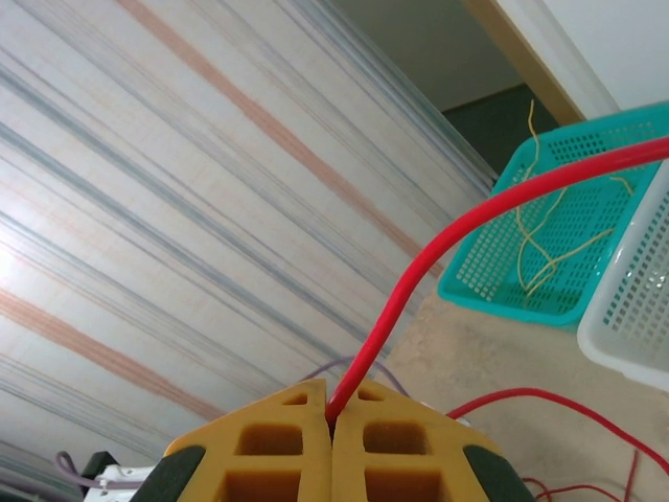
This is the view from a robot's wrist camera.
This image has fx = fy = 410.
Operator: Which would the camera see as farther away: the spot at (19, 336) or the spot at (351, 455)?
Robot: The spot at (19, 336).
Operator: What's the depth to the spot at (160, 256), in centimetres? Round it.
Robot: 75 centimetres.
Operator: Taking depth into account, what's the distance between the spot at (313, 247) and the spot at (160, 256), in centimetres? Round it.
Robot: 30 centimetres.
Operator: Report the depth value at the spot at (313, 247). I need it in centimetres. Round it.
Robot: 86 centimetres.
